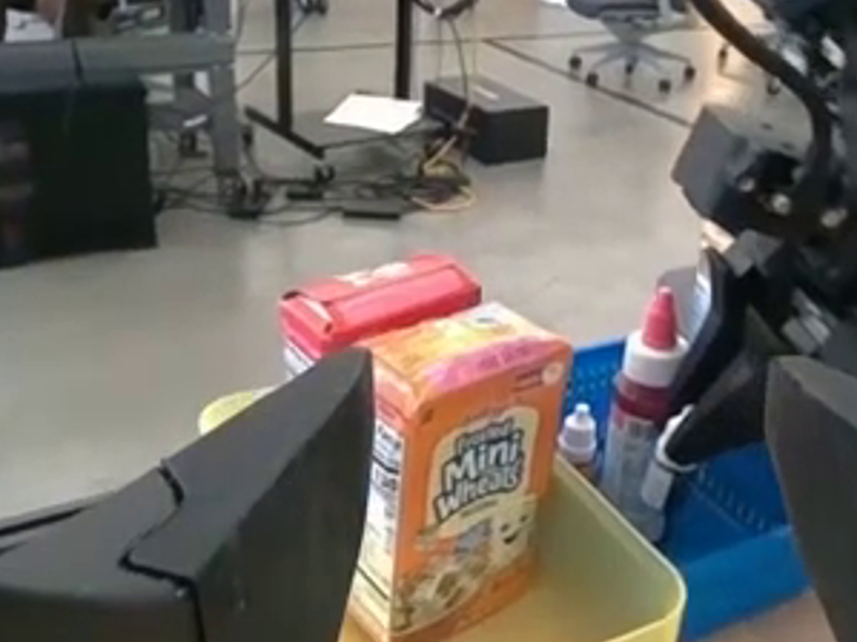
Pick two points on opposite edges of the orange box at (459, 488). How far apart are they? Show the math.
Real span ≈ 13.0 cm
Edge pixels: (450, 636), (472, 310)
Apparent span = √((472 − 450)² + (636 − 310)²) = 327 px
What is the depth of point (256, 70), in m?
3.590
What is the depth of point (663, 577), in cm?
31.6
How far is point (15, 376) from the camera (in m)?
2.029
